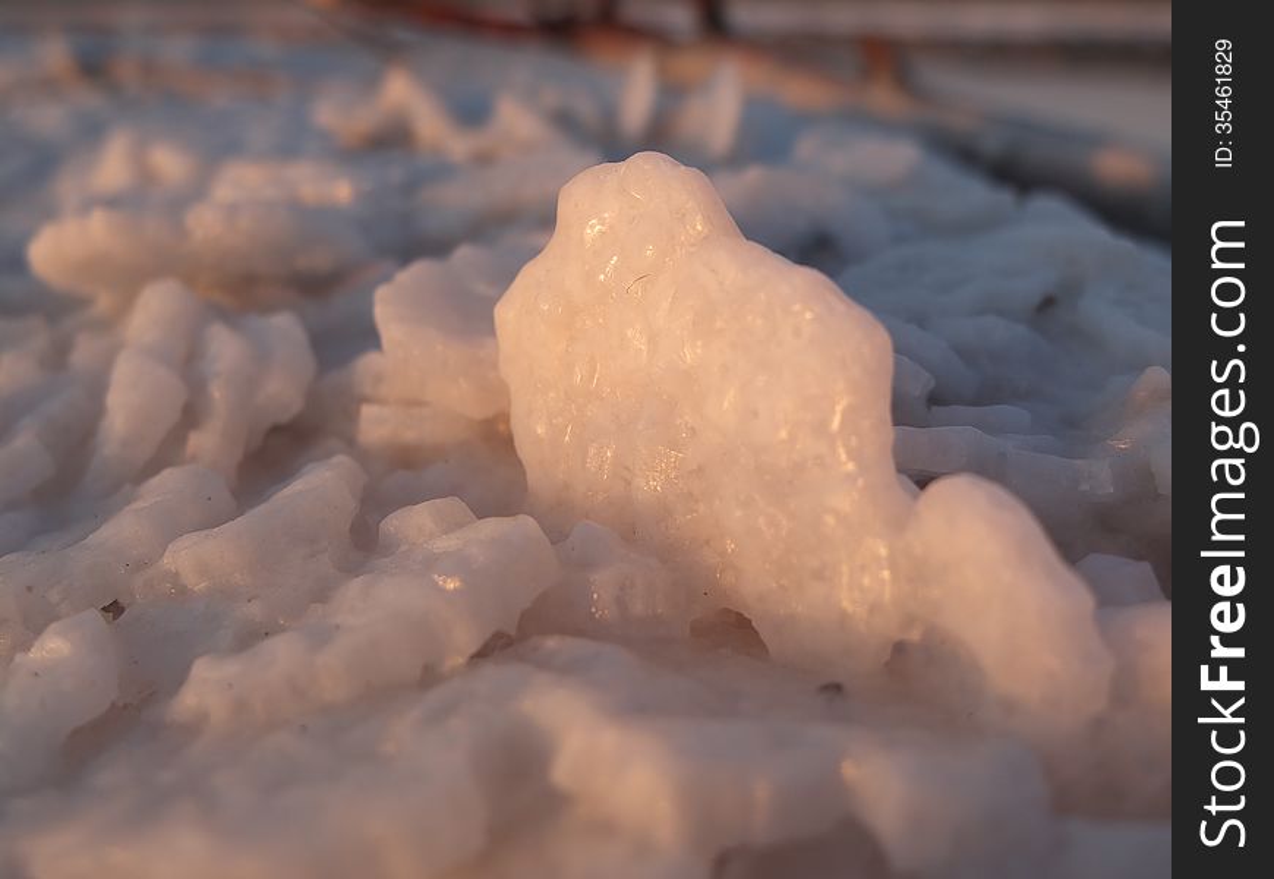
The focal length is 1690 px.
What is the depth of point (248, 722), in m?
0.274
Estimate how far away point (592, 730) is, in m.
0.257
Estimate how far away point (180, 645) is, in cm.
29.6
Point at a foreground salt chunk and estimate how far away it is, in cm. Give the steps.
Position in the image: (769, 449)
Edges: (541, 255), (1090, 717)
Size in pixels = √((1090 - 541)² + (717 - 255)²) = 718 px
Physical size ≈ 12.0 cm
Depth = focal length × physical size / size in pixels = 1690 × 12.0 / 718 = 28.2 cm
